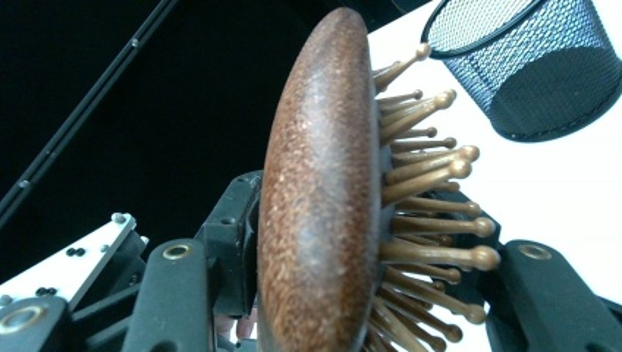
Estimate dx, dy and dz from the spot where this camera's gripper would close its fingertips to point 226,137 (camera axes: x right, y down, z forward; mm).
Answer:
(-351, -163, 1190)

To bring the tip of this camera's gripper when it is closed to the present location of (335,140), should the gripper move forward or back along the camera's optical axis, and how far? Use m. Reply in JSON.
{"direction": "back", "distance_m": 0.053}

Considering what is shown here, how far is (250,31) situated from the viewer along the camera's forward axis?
1335mm

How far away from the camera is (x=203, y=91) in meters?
1.233

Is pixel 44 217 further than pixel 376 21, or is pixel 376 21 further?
pixel 376 21

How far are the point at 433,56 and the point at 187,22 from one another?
121.5 cm

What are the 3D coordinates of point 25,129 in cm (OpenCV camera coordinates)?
(-83.8, -13.5, 93.2)

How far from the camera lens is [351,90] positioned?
0.209 feet

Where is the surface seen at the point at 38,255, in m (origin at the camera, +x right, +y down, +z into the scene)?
(-0.834, 0.247, 0.972)

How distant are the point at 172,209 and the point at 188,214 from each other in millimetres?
65

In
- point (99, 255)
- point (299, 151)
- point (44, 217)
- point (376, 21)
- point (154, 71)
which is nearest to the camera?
point (299, 151)

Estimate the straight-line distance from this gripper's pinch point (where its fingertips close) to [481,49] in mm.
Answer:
133

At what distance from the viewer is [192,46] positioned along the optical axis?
3.929 feet

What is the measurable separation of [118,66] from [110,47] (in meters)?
0.061

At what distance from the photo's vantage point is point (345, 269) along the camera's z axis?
5.2 centimetres

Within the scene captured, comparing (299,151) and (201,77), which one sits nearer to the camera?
(299,151)

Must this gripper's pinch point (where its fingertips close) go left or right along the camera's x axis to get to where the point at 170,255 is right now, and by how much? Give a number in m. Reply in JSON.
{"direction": "left", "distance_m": 0.040}

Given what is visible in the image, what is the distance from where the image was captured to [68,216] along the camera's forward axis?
39.56 inches

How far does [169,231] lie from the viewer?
3.908 feet

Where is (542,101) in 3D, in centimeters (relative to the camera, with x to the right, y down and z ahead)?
(14.6, -4.7, 20.0)

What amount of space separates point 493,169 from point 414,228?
20.0cm

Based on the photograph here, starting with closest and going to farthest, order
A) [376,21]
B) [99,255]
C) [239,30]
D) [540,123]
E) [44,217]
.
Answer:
[99,255]
[540,123]
[44,217]
[239,30]
[376,21]

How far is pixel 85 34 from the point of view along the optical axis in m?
0.997

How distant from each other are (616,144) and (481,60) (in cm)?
9.3

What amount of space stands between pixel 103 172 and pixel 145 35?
0.483m

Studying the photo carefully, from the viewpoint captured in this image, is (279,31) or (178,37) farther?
(279,31)

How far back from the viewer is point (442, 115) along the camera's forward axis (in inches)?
12.44
